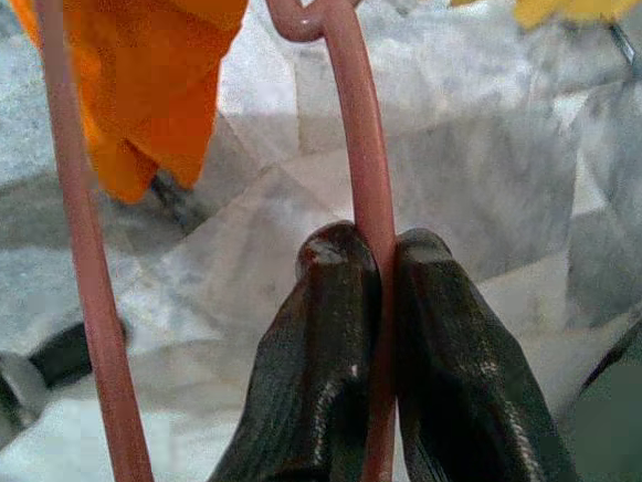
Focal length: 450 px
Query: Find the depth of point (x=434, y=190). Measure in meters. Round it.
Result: 0.83 m.
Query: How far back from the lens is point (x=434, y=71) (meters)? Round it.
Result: 0.85 m.
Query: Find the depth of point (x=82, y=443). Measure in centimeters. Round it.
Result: 63 cm.
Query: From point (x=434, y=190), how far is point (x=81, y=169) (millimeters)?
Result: 745 mm.
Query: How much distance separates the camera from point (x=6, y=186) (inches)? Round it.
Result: 24 in.
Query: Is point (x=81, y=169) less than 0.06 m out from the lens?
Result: No.
